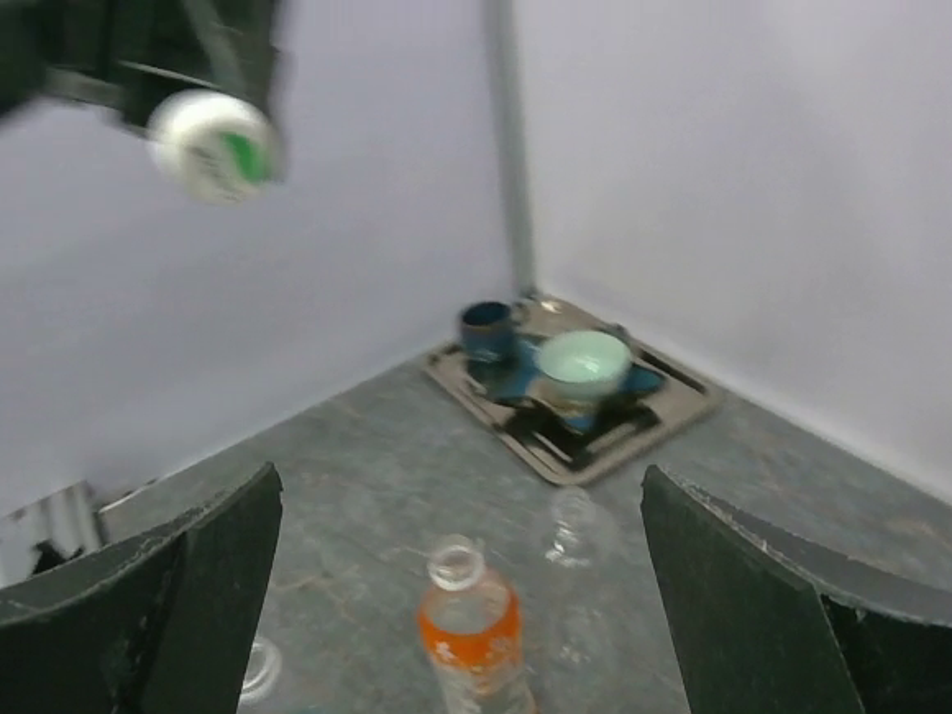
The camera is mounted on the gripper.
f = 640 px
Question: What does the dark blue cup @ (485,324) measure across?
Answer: Approx. 77 millimetres.

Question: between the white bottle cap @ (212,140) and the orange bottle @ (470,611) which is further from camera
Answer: The orange bottle.

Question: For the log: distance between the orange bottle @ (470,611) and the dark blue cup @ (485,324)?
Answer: Approx. 589 millimetres.

